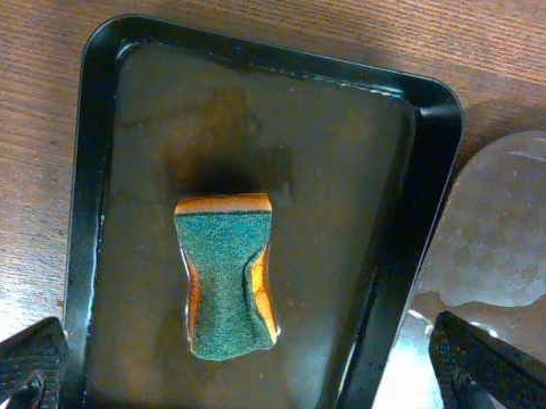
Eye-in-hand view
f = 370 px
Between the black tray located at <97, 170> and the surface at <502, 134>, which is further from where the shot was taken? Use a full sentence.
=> Between the surface at <502, 134> and the black tray located at <97, 170>, the one lying at greater depth is the surface at <502, 134>.
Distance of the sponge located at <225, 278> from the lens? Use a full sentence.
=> The camera sees the sponge located at <225, 278> at a depth of 0.208m.
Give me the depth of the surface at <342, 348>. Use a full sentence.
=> The camera depth at the surface at <342, 348> is 0.265m.
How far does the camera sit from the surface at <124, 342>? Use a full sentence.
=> Seen from the camera, the surface at <124, 342> lies at a depth of 0.243m.
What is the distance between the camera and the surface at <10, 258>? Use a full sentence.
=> The surface at <10, 258> has a depth from the camera of 0.221m.
